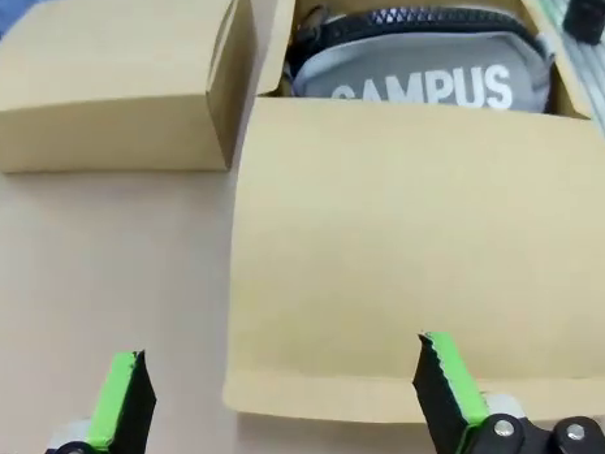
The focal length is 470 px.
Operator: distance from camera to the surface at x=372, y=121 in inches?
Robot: The depth is 11 inches.
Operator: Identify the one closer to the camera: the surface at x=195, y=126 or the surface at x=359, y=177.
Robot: The surface at x=359, y=177 is closer.
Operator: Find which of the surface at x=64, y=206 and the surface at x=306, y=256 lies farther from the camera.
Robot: The surface at x=64, y=206 is deeper.
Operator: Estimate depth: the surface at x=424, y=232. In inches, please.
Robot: It's 10 inches away.
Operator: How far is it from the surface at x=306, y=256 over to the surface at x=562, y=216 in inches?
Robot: Close to 6 inches.
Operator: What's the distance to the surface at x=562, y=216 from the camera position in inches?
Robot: 10 inches.
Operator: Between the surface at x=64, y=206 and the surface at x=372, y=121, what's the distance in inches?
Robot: Just about 11 inches.
